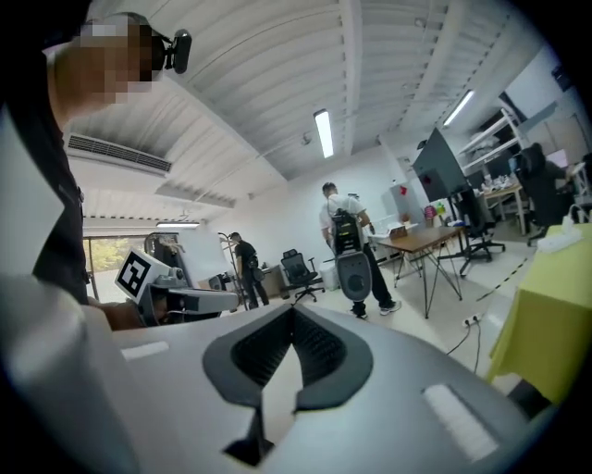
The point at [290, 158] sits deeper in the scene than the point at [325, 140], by eighty-five centimetres.
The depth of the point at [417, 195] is two hundred thirty-five centimetres.
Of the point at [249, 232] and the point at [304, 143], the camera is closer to the point at [304, 143].
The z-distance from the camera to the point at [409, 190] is two hundred twelve centimetres.
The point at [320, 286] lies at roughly two hundred eighty-two centimetres from the camera.
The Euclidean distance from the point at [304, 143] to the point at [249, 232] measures two hundred sixty-four centimetres.
